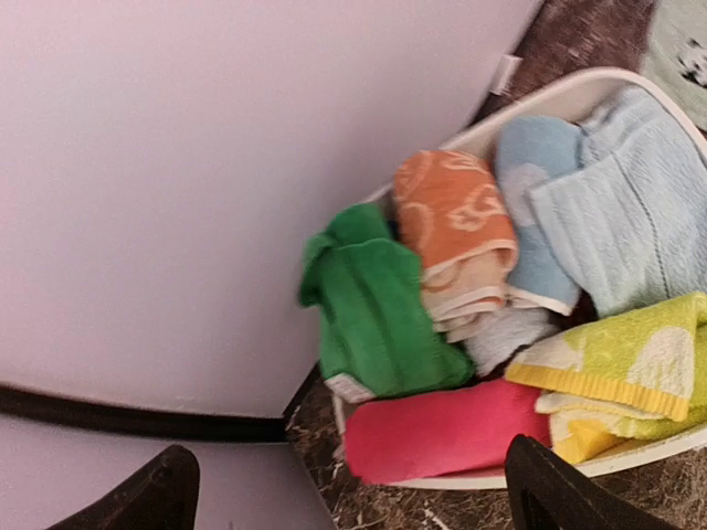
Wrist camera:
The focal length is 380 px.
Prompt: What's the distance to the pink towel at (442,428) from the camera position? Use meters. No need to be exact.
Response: About 0.24 m

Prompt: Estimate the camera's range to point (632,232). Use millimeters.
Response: About 182 mm

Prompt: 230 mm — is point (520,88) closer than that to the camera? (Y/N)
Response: N

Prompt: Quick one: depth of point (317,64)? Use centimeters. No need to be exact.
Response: About 32 cm

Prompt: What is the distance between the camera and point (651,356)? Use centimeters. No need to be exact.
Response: About 16 cm

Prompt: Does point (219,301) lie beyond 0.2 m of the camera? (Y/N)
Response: Y

